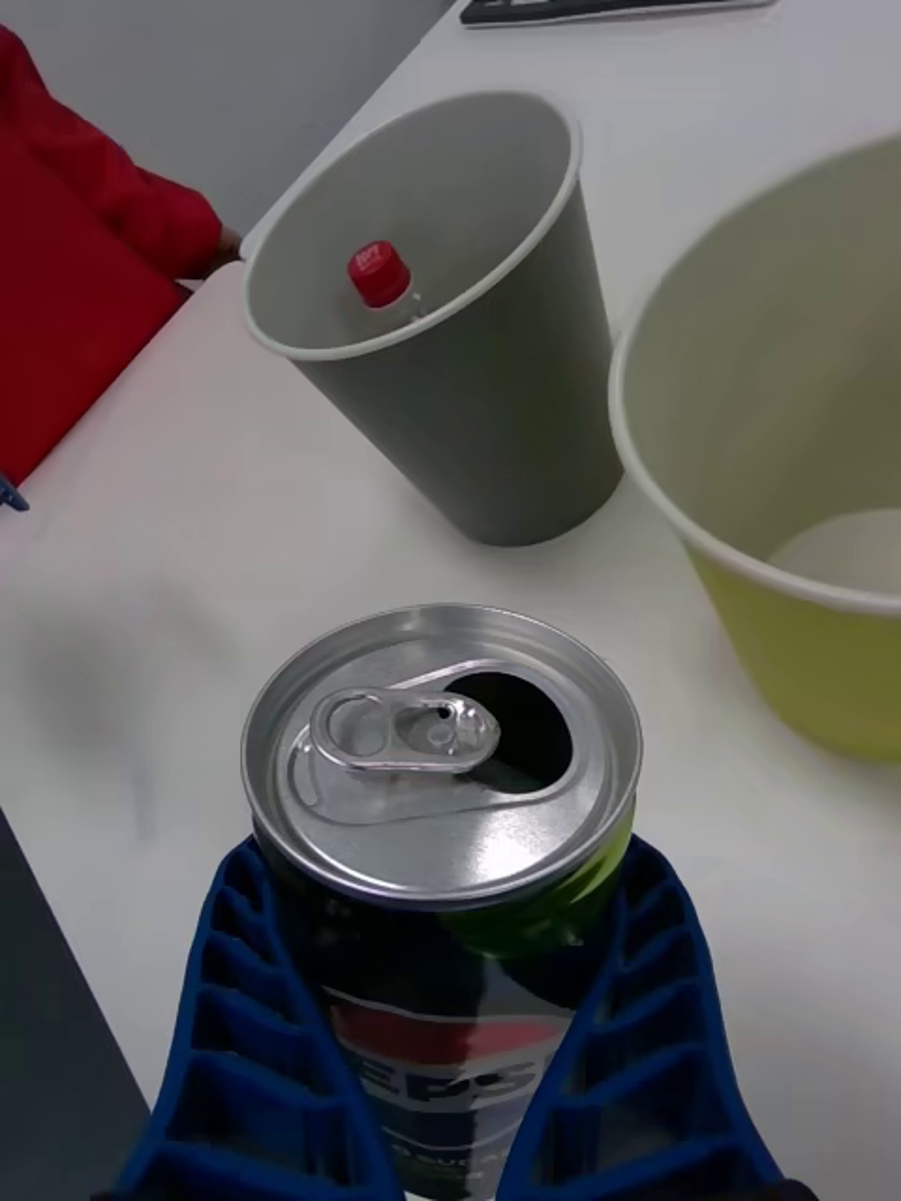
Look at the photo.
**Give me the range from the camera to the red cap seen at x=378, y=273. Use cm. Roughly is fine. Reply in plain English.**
Somewhere near 42 cm.

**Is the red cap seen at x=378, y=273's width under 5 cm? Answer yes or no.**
yes

